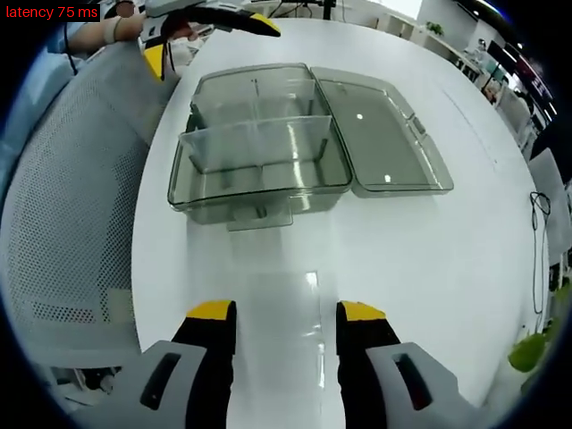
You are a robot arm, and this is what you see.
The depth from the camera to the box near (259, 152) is 148 millimeters.
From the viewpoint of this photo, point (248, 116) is 184 millimeters away.
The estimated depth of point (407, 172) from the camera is 135 millimeters.
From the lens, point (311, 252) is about 140 millimeters away.
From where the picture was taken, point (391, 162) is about 138 millimeters away.
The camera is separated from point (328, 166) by 143 millimeters.
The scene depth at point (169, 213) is 150 millimeters.
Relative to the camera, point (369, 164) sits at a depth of 133 millimeters.
